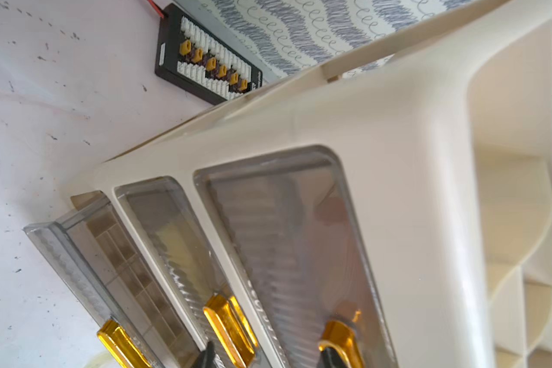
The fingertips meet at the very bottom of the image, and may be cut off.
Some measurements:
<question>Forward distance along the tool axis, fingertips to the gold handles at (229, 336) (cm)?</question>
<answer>around 5.0 cm</answer>
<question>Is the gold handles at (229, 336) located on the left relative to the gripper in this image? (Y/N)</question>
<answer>Y</answer>
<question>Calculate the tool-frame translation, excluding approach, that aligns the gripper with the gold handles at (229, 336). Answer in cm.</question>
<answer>left 2.2 cm, then down 4.7 cm</answer>
